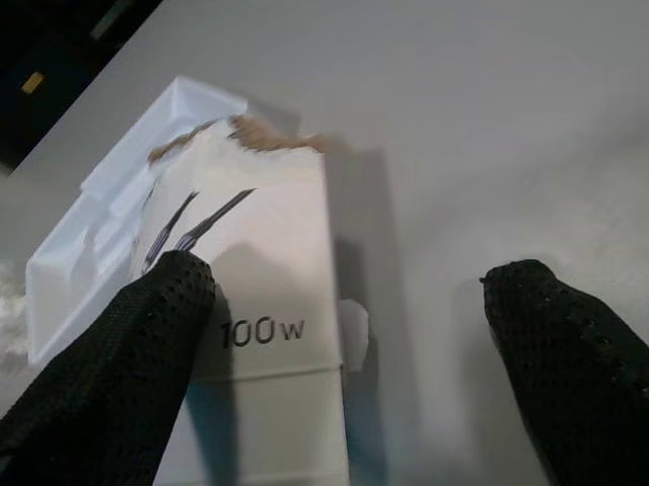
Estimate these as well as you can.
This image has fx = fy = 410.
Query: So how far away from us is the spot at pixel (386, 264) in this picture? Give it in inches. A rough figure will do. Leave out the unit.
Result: 5
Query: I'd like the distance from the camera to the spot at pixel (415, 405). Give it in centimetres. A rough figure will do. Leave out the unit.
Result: 10
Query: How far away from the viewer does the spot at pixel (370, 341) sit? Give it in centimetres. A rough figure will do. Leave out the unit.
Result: 12
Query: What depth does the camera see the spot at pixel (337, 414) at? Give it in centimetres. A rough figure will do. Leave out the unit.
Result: 9
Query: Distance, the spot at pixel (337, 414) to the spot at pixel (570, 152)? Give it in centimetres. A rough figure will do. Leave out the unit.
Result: 9
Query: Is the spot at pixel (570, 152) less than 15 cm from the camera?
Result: yes
